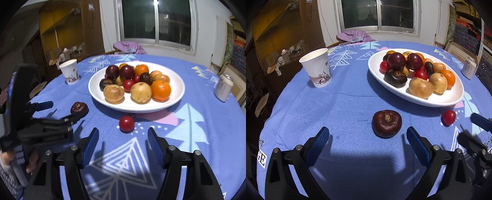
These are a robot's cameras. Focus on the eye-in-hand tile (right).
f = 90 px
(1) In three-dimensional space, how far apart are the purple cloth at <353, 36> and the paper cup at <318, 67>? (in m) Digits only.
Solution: 0.919
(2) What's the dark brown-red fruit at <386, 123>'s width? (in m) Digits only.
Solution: 0.041
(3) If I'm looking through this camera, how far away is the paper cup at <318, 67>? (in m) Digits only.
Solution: 0.176
